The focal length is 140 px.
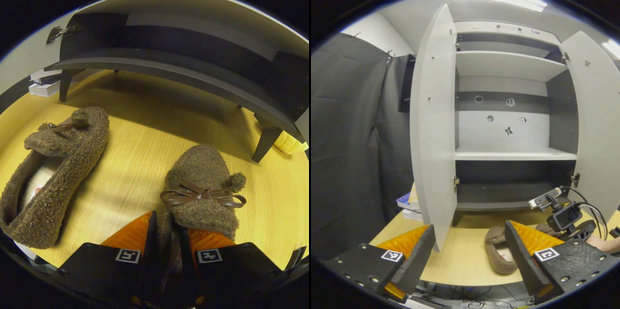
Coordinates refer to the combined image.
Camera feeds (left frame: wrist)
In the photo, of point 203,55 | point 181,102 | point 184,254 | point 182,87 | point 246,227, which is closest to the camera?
point 184,254

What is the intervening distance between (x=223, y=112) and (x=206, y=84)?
232mm

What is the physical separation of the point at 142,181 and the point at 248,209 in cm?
18.0

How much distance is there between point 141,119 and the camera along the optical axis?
25.1 centimetres

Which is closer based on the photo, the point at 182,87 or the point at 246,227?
the point at 246,227

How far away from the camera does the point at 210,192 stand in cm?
11.0

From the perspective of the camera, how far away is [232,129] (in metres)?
0.287

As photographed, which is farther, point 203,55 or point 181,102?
point 181,102

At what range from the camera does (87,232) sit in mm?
124

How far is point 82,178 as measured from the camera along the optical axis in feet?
0.483

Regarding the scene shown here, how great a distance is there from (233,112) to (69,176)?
42.7 centimetres

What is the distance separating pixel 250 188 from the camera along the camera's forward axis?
7.70 inches

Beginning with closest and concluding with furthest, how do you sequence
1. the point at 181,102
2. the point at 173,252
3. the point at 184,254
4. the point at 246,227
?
the point at 184,254
the point at 173,252
the point at 246,227
the point at 181,102

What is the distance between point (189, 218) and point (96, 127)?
0.499 ft

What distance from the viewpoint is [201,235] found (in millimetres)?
89

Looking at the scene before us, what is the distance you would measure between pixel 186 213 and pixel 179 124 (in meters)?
0.201

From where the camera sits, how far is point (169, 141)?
228 mm

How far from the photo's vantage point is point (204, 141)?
0.799ft

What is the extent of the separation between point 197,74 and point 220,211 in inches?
7.06

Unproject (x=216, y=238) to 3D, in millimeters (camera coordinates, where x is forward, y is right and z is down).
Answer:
(80, 46, 75)

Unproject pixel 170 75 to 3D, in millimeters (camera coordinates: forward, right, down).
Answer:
(144, 18, -112)

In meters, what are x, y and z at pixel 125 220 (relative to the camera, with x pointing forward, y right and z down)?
(0.142, -0.036, 0.088)

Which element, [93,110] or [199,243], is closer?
[199,243]
